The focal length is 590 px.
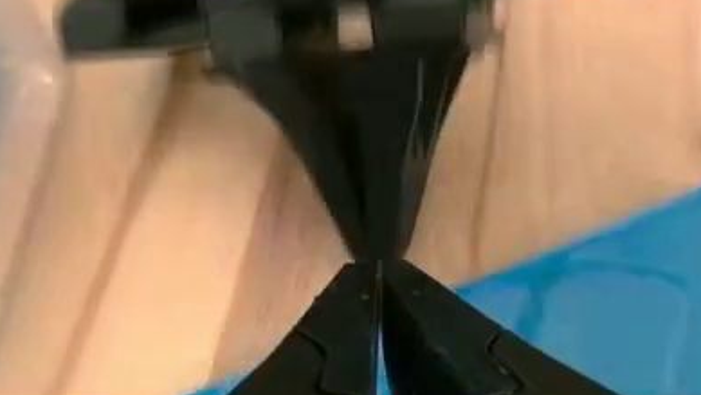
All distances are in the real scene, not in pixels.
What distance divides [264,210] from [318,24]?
0.217ft

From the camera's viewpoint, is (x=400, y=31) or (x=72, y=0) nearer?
(x=400, y=31)

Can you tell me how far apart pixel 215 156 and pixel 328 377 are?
149 mm

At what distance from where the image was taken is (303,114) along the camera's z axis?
0.544 ft

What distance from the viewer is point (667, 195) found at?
18.7 cm

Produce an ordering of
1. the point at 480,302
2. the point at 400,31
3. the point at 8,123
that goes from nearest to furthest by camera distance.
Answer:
the point at 400,31 → the point at 480,302 → the point at 8,123

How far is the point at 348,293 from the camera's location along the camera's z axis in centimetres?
8.9

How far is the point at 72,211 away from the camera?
19.5 centimetres

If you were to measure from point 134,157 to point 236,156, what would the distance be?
0.037 m

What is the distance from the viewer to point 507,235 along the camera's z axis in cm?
18.4

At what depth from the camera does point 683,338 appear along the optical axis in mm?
170

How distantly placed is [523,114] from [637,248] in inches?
2.18

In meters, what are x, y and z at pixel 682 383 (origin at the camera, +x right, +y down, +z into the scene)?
(0.090, 0.050, 0.165)

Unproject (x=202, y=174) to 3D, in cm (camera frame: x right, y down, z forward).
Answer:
(-5.1, -0.8, 19.9)

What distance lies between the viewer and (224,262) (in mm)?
185

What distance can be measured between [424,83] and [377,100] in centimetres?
1.3

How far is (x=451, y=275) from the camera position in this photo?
180 mm

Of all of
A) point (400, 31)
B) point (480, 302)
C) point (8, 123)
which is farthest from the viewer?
point (8, 123)

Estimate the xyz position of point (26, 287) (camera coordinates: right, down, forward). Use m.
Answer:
(-0.106, 0.029, 0.185)

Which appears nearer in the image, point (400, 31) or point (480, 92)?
point (400, 31)

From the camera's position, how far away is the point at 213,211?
0.193m

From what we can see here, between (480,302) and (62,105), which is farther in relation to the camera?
(62,105)

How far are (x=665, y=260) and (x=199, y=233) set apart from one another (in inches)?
5.66
